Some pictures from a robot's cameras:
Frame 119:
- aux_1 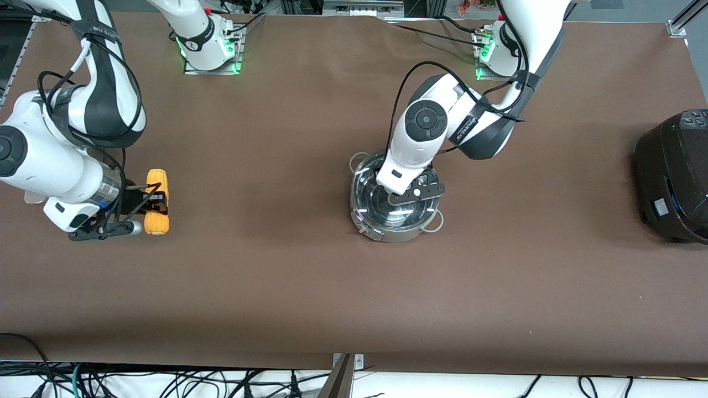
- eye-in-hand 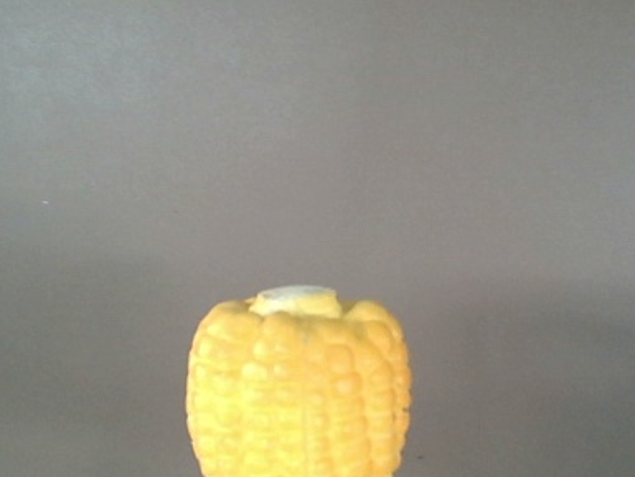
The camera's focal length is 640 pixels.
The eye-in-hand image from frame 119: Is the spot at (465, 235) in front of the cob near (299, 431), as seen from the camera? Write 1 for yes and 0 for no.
0
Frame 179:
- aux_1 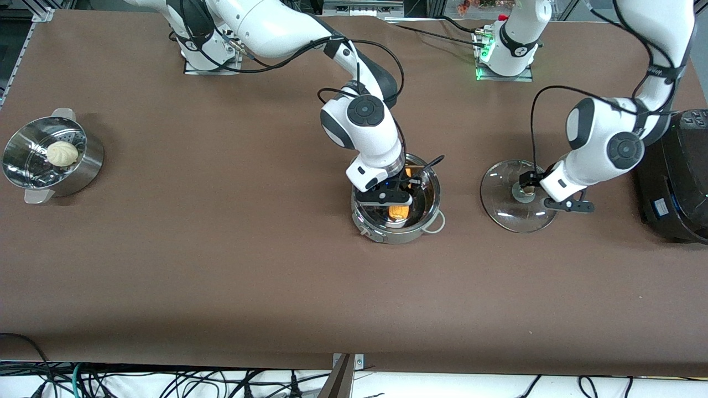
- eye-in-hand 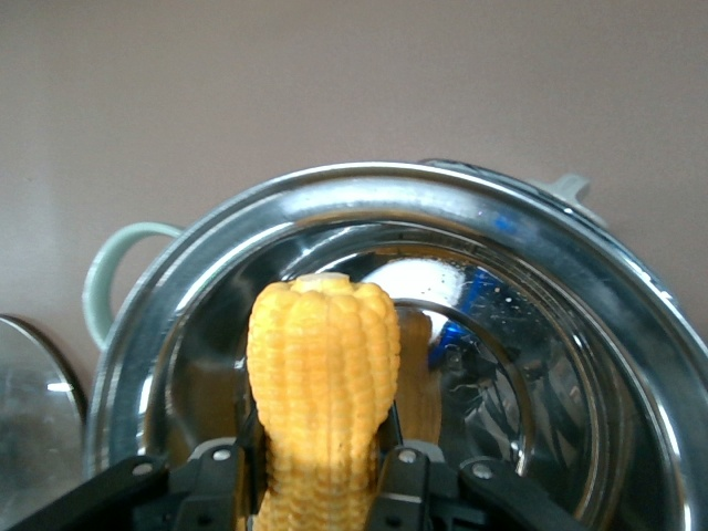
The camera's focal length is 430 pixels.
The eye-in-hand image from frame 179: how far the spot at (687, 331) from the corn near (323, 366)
0.104 m
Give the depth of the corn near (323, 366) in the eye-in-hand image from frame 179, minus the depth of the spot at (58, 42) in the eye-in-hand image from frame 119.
-0.259 m
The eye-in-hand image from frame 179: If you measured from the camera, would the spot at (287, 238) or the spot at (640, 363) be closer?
the spot at (640, 363)
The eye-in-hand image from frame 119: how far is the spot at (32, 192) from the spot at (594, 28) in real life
0.339 m
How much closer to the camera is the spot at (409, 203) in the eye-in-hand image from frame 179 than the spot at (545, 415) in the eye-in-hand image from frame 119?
0.227 m
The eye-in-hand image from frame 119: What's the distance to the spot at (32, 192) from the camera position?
0.394 m
